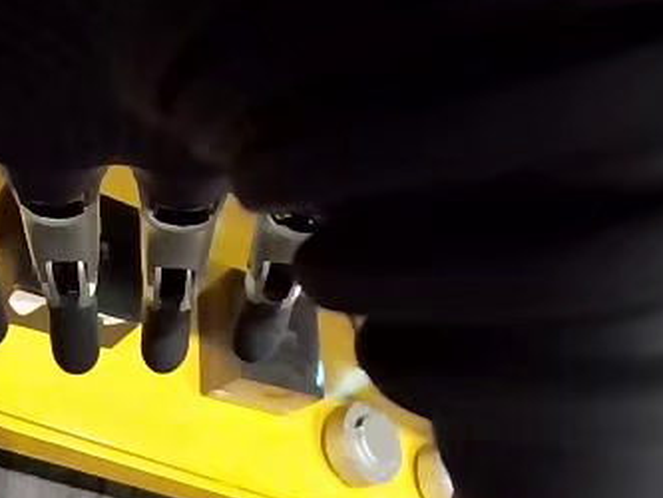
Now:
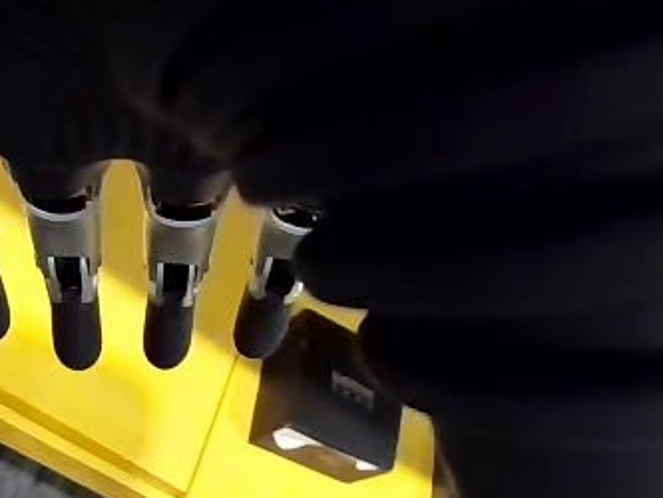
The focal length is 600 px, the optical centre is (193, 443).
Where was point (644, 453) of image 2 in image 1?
on the gripper
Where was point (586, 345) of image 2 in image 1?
on the gripper
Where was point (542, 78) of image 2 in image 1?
on the gripper
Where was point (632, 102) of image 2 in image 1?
on the gripper
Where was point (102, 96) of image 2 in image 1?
on the gripper
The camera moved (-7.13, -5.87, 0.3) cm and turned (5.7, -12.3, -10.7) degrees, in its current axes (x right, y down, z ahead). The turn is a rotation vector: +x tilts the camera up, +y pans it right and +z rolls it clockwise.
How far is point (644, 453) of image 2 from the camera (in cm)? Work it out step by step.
Match in image 1: it moves with the camera, so can't triangulate
Estimated depth ≈ 6.3 cm
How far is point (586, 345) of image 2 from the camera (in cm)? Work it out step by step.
Match in image 1: it moves with the camera, so can't triangulate
Estimated depth ≈ 5.9 cm
